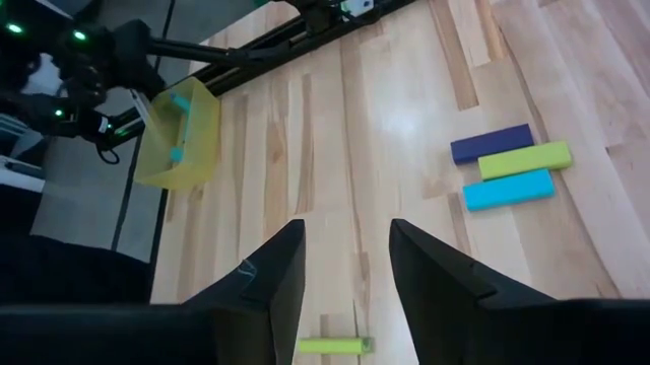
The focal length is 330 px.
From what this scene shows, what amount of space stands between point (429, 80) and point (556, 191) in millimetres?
196

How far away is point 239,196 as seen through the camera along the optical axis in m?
0.52

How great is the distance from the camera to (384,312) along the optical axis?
0.34 metres

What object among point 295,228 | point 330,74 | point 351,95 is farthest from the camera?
point 330,74

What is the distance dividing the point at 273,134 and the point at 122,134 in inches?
16.84

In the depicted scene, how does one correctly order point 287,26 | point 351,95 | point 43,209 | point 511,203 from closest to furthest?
1. point 511,203
2. point 351,95
3. point 287,26
4. point 43,209

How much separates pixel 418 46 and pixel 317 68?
0.16 meters

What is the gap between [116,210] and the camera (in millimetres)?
2513

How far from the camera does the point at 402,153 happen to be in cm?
40.1

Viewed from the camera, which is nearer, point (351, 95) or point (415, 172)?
point (415, 172)

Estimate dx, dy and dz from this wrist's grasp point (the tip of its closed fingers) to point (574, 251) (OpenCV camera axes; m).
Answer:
(0.207, 0.044, 0.174)

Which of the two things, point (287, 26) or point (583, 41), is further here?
point (287, 26)

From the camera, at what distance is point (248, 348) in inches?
1.72

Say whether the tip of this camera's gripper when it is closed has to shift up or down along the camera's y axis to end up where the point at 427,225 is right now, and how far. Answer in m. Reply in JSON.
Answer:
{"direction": "down", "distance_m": 0.031}

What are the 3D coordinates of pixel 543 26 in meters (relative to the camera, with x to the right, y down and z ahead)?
(0.248, -0.172, 0.368)

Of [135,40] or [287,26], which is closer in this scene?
[135,40]

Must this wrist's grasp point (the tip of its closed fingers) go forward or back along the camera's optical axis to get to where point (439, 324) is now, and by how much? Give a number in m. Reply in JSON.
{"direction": "back", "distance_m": 0.035}

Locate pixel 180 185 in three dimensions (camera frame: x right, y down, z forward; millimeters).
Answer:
(-253, 10, 584)

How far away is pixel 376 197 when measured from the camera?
1.307ft

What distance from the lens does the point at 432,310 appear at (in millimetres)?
77

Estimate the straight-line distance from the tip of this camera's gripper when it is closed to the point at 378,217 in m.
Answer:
0.28

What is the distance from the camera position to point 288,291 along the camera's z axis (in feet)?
0.23

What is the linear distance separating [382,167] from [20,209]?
164.45 inches

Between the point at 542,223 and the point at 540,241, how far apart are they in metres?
0.02

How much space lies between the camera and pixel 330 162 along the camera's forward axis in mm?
452

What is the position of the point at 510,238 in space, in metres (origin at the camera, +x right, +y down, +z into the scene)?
(0.177, 0.056, 0.311)

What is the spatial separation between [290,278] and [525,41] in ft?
1.39
